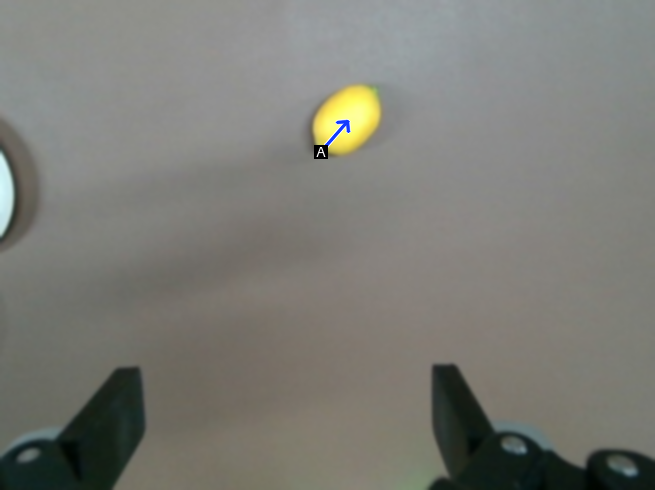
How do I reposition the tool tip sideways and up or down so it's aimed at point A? right: 4.3 centimeters and up: 9.5 centimeters
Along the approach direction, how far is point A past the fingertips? 37.9 centimeters
